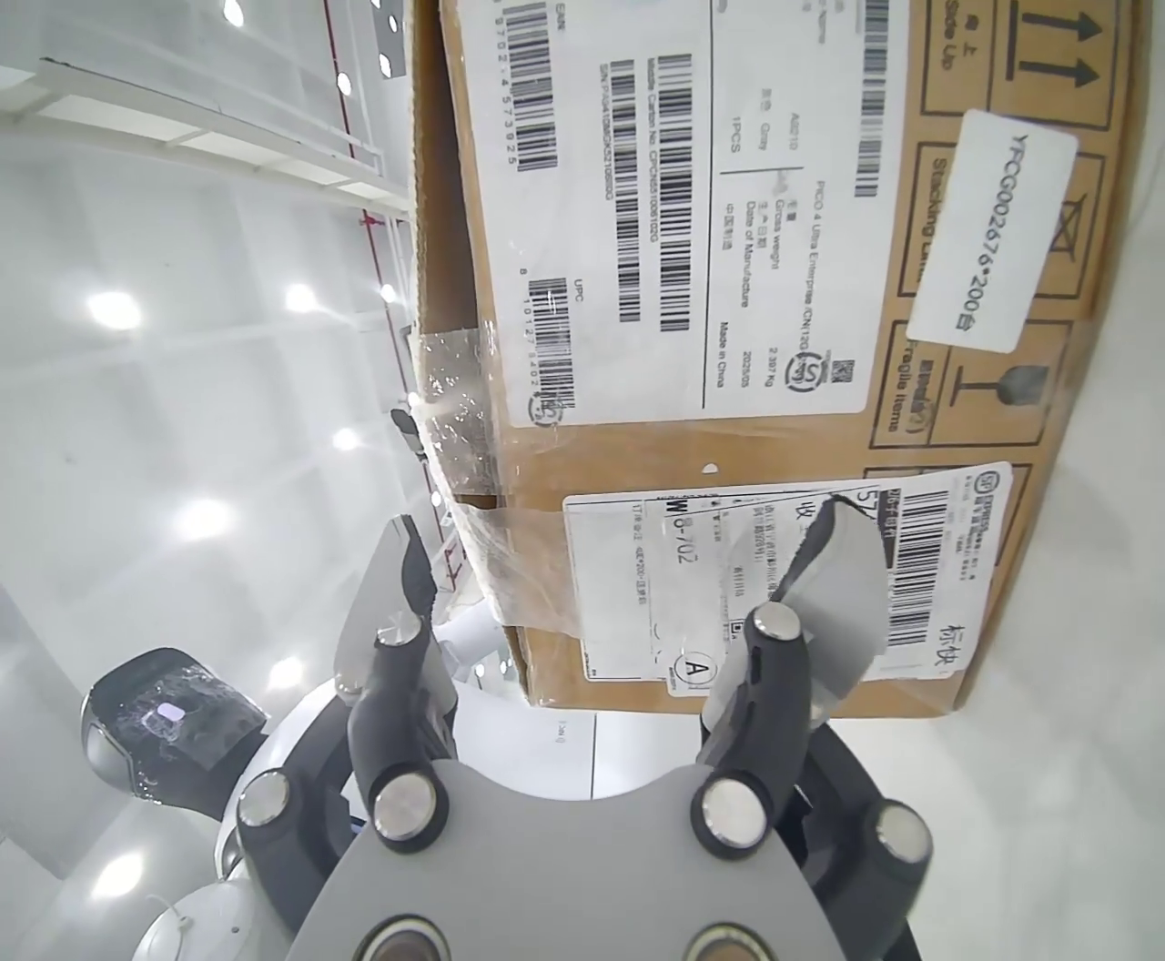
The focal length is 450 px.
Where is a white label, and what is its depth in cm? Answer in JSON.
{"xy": [689, 171], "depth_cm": 9.9}
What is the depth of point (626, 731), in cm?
50.8
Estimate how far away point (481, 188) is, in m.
0.10
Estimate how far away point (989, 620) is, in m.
0.14
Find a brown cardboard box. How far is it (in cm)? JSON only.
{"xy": [957, 429], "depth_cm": 11.6}
